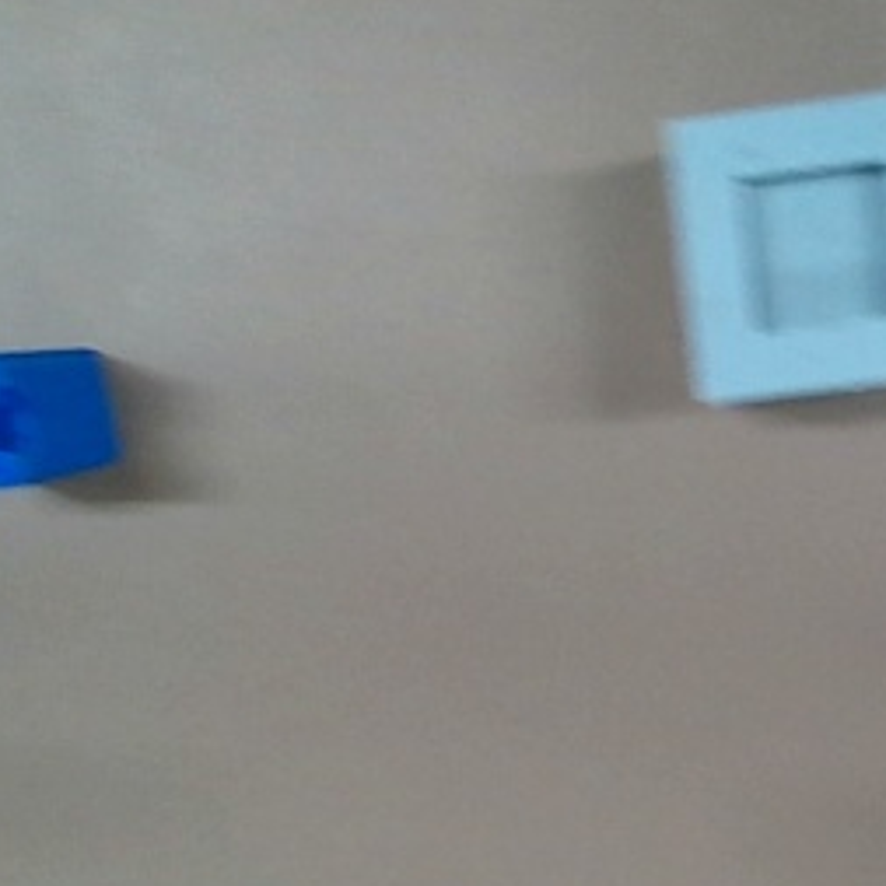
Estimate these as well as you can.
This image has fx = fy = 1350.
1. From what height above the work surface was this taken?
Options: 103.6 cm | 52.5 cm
52.5 cm
